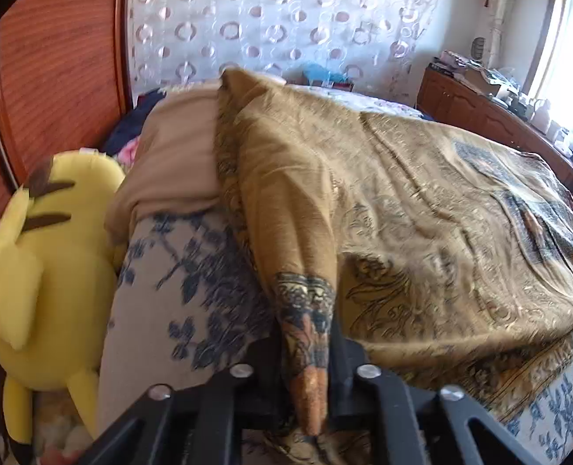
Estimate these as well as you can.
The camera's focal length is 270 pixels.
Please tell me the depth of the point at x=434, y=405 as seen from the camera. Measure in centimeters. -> 5.7 centimetres
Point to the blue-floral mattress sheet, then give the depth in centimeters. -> x=179, y=301, 13.0 centimetres
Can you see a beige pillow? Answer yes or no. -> yes
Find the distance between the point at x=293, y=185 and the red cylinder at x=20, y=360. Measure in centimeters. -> not in the image
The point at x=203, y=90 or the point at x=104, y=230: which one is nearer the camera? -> the point at x=203, y=90
